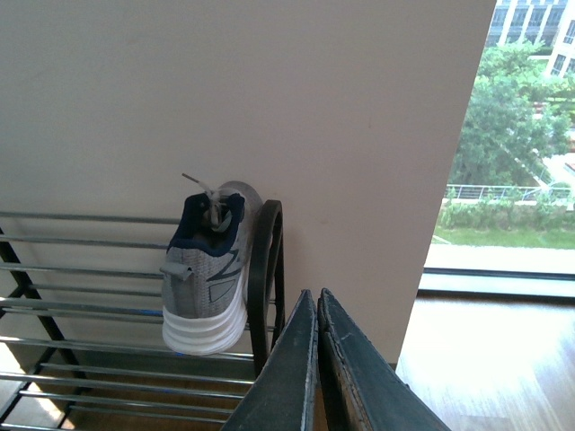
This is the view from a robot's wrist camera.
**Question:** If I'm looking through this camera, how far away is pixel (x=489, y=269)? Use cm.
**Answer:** 115.9 centimeters.

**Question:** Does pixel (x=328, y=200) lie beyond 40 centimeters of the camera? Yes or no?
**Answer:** Yes.

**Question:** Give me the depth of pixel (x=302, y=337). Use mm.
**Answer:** 77 millimeters.

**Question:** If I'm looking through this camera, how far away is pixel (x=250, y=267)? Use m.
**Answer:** 0.361 meters.

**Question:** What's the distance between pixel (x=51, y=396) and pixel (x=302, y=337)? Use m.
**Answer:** 0.911 meters.

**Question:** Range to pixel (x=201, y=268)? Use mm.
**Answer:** 289 millimeters.

